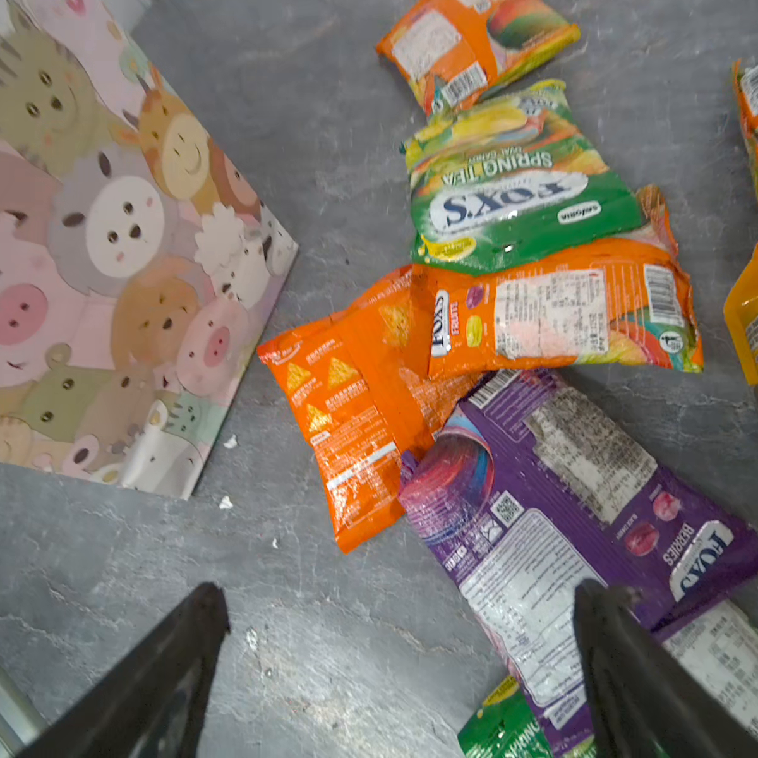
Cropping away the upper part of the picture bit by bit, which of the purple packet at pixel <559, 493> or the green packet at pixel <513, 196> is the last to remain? the purple packet
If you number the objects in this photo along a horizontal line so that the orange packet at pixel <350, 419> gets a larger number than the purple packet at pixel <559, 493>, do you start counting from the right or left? right
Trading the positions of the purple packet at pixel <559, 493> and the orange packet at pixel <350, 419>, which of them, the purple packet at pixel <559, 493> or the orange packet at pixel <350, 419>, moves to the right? the orange packet
